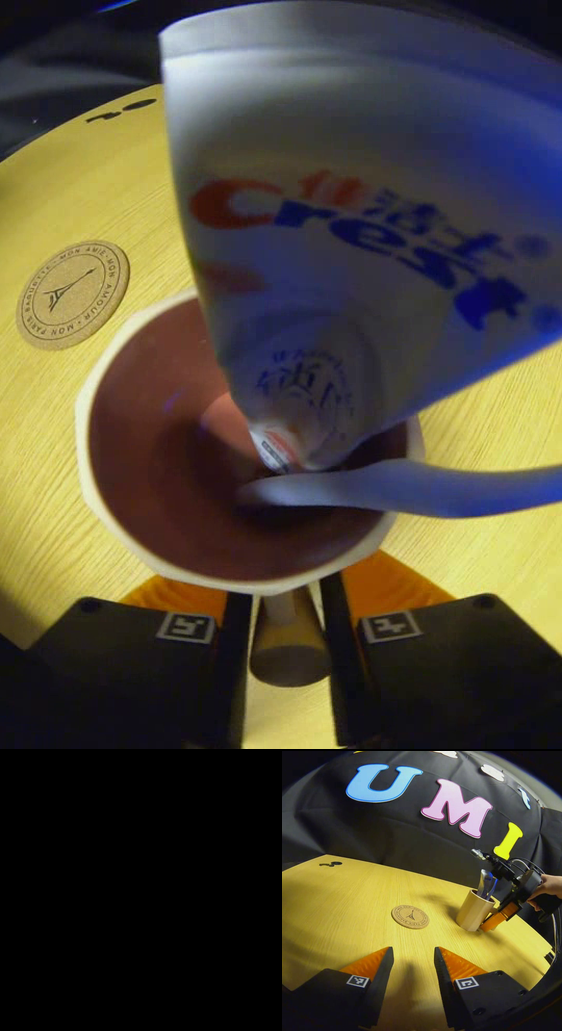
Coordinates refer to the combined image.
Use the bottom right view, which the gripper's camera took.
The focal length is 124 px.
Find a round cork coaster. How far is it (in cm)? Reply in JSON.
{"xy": [410, 917], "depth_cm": 28.8}
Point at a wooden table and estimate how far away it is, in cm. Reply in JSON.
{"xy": [323, 907], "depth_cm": 20.4}
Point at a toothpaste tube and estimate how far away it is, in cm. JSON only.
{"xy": [484, 882], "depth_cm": 28.8}
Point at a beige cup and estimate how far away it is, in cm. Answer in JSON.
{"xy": [475, 910], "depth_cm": 29.2}
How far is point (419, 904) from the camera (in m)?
0.374
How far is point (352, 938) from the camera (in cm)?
17.1
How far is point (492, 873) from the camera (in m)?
0.281
